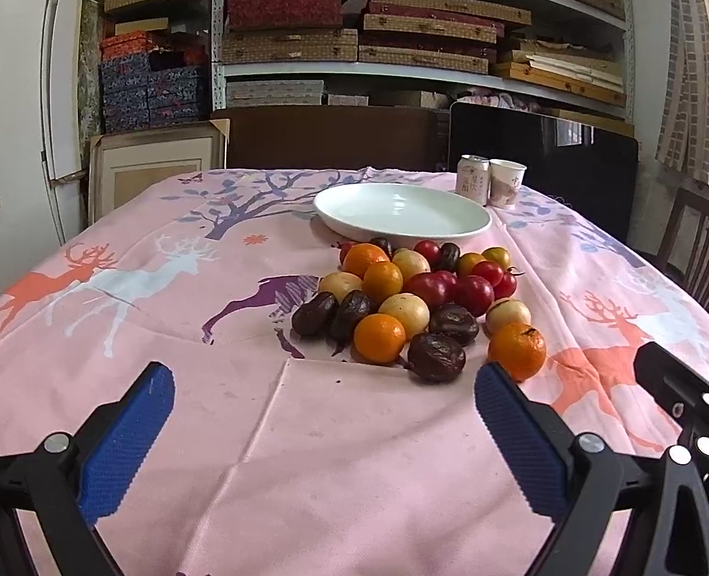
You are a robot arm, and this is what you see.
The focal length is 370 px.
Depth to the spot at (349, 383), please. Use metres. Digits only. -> 0.254
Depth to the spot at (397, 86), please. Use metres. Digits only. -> 1.392
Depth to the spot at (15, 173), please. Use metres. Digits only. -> 0.867
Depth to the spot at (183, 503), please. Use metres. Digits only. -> 0.151
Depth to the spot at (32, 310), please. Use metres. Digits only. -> 0.264
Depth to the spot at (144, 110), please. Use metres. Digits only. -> 1.302
